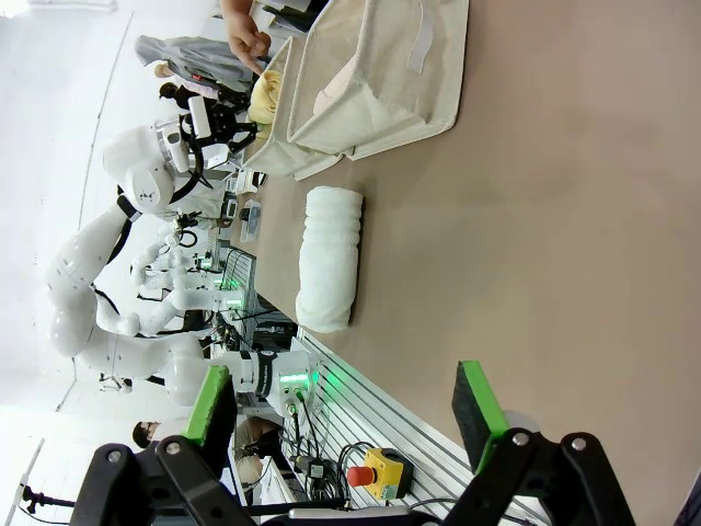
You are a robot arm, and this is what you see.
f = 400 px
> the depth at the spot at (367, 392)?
That's 80.0 cm.
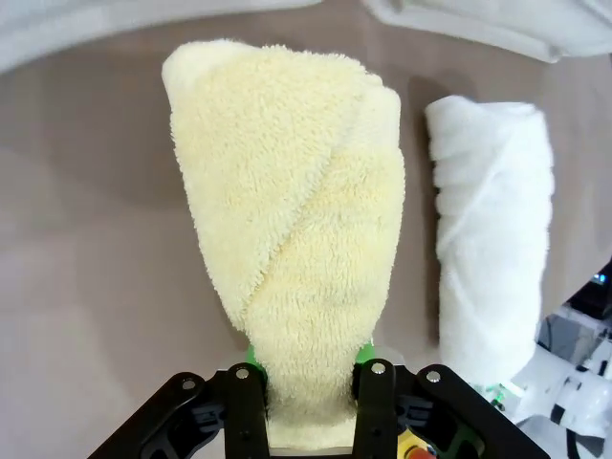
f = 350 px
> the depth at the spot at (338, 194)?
That's 9.4 cm.
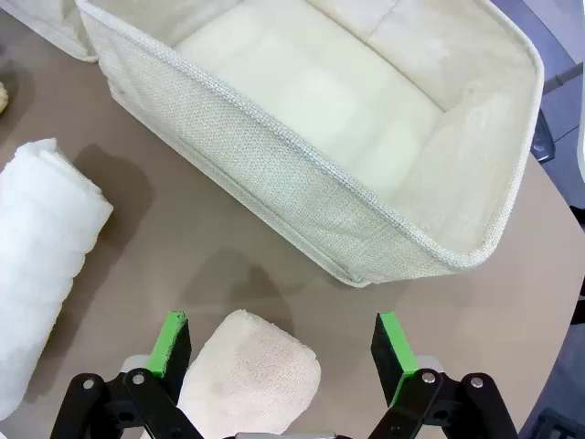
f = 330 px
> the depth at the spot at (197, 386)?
That's 17.1 cm.
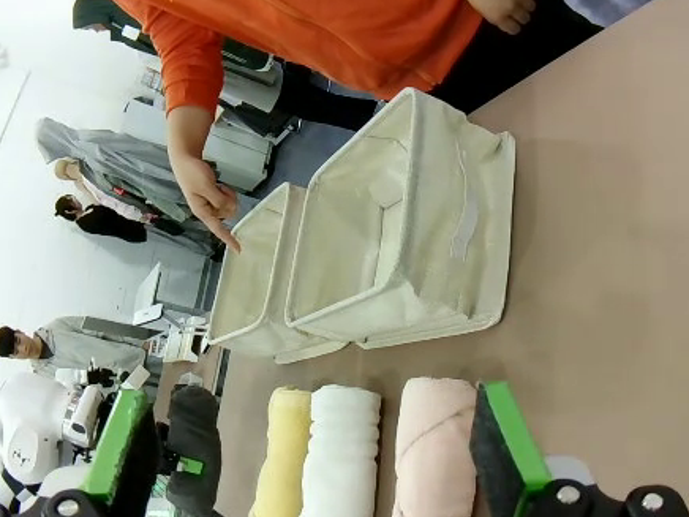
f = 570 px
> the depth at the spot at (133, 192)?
That's 277.1 cm.
